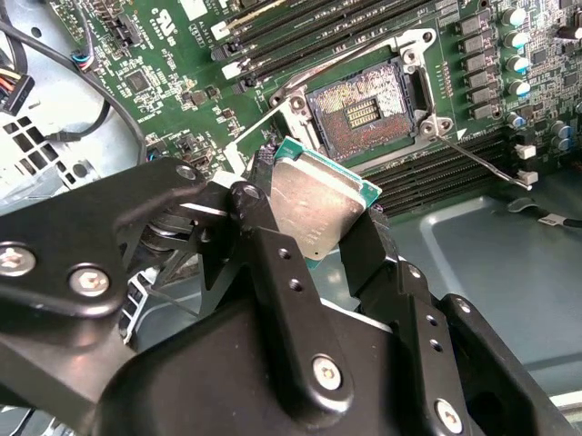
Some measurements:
Looking at the motherboard at 160,50 and the point at 115,222, the camera sits closer to the point at 115,222.
In camera coordinates, the point at 416,391 has a depth of 72 millimeters.
The point at 457,187 sits 255 millimeters from the camera.
The point at 78,56 sits 196 millimeters from the camera.
